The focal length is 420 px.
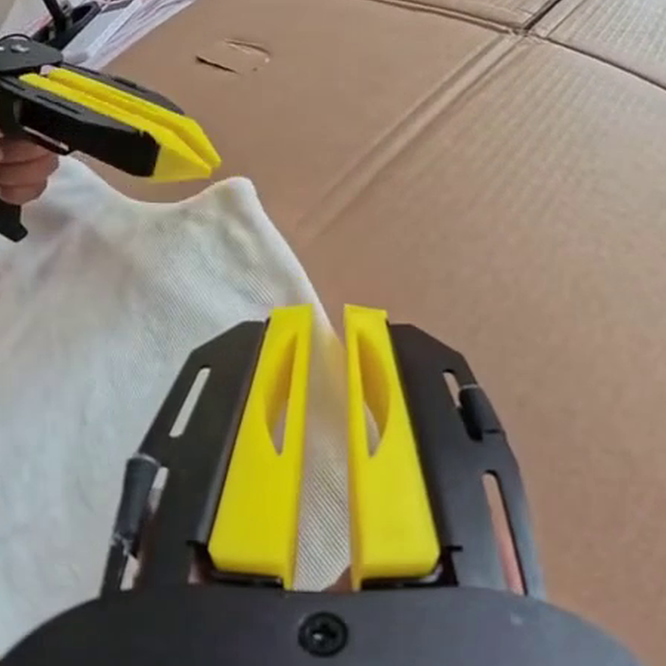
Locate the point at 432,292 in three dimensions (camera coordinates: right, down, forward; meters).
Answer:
(0.074, -0.030, 0.302)

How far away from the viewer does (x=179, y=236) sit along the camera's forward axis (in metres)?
0.35

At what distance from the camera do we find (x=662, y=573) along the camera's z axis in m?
0.19

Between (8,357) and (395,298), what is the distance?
1.317 ft

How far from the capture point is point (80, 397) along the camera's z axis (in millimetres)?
320

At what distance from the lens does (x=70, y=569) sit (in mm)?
266

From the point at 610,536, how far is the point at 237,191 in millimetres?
381

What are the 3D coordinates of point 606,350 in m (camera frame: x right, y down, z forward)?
(0.190, 0.013, 0.254)

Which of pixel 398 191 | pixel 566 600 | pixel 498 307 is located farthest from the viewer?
pixel 398 191

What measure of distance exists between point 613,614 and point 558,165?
1.144 ft

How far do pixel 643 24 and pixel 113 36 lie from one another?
104.9 cm

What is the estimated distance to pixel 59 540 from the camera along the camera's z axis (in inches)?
10.91

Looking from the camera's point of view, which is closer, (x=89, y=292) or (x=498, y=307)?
(x=498, y=307)

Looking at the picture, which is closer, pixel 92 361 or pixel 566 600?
pixel 566 600

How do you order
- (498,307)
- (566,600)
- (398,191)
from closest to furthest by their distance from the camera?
(566,600), (498,307), (398,191)

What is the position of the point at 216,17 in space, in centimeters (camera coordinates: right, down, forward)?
(-21.0, -56.7, 60.5)

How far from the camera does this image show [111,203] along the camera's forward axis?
39.2 centimetres

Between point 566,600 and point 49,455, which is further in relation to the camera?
point 49,455

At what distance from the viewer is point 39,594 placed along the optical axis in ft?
0.86

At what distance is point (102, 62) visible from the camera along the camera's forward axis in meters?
0.68

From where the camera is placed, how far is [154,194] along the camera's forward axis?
16.39 inches

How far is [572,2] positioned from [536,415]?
58.2cm

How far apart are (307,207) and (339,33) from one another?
31.7 cm
